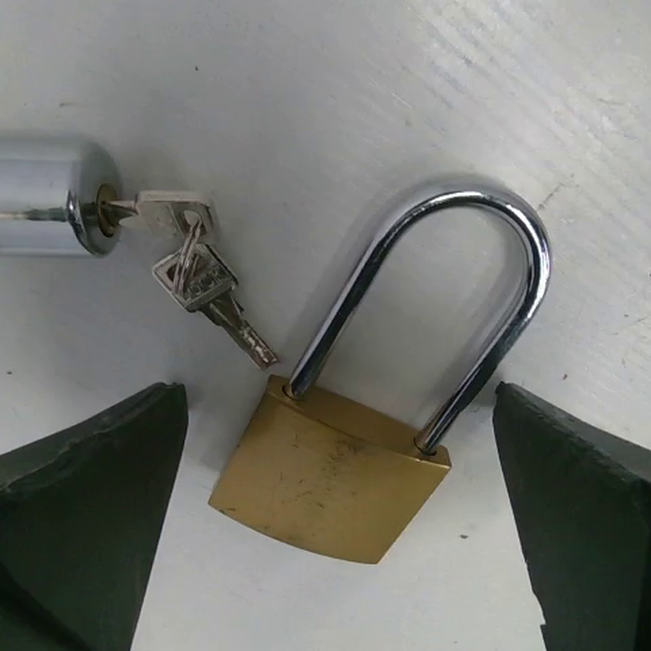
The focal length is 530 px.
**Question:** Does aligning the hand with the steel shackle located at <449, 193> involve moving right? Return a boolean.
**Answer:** True

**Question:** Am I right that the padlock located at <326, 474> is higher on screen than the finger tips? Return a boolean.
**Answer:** False

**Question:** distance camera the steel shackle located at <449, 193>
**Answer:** About 12.3 cm

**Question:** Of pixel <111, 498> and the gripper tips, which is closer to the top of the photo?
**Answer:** The gripper tips

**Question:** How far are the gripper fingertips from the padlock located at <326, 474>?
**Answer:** About 2.2 cm

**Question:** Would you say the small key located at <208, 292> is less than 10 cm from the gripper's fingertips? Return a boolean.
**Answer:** True

